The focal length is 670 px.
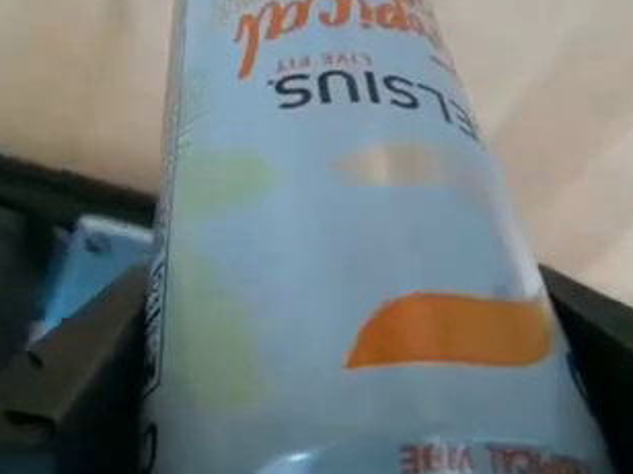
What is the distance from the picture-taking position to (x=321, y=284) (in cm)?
7.5

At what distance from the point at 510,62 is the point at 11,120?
0.590ft

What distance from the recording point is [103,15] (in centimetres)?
20.7

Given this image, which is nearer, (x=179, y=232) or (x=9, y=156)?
(x=179, y=232)

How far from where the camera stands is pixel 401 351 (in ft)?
0.231

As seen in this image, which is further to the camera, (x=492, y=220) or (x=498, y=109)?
(x=498, y=109)

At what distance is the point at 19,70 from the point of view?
219 mm

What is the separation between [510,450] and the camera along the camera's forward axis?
0.221 feet

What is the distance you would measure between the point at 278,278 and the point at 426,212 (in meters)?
0.020

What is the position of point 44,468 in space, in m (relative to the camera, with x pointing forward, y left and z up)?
(0.064, 0.026, -0.022)

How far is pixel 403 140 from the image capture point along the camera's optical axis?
8.8cm

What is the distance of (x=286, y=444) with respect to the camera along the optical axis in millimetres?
66

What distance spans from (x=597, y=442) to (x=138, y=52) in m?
0.188

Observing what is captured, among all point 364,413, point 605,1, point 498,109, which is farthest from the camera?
point 498,109

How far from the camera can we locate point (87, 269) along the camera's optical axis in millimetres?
250

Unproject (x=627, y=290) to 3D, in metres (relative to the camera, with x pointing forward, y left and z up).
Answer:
(0.345, -0.156, -0.026)

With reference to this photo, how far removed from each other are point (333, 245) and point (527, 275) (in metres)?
0.026

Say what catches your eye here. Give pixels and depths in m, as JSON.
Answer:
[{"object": "orange-labelled can", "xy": [342, 216], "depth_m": 0.079}]
